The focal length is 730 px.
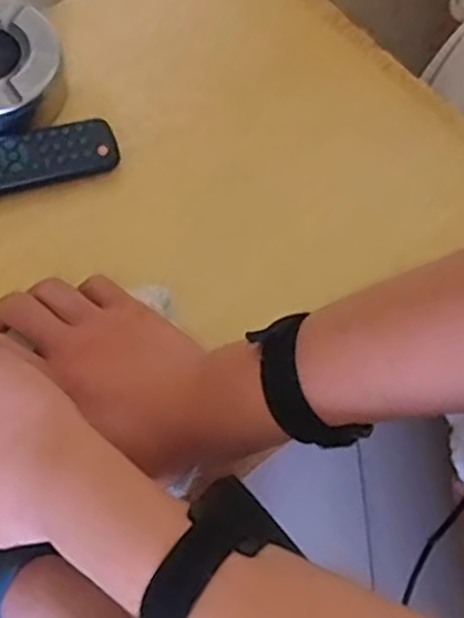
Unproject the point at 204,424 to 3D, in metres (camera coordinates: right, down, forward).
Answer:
(-0.015, 0.063, 0.395)

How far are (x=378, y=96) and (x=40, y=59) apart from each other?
10.11 inches

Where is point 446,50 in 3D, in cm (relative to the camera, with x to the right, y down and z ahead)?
(20.1, -24.2, 67.7)

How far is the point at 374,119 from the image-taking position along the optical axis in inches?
22.04

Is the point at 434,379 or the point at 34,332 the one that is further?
the point at 34,332

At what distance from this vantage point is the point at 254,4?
606mm

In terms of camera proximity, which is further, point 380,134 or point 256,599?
point 380,134

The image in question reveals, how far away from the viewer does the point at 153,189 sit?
536 millimetres

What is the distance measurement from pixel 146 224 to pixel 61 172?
74mm

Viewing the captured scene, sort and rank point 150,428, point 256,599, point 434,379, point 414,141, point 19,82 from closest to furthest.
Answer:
1. point 256,599
2. point 434,379
3. point 150,428
4. point 19,82
5. point 414,141

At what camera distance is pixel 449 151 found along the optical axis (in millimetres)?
552

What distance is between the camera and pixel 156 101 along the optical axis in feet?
1.804

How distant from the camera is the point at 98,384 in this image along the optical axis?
395 millimetres

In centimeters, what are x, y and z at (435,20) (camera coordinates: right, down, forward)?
(24.9, -35.3, 88.2)

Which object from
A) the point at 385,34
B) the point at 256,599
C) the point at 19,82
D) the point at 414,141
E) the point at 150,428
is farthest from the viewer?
the point at 385,34

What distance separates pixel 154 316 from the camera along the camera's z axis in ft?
1.412

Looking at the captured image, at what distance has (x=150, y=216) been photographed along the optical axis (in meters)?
0.536

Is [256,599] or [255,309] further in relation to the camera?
[255,309]

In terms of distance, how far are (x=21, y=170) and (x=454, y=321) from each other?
1.050 feet

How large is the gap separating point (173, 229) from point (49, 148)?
10.5 centimetres

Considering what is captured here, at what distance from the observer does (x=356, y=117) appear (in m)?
0.558

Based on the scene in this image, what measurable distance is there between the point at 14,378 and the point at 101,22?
1.136 feet

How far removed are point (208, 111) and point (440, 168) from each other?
0.590 feet
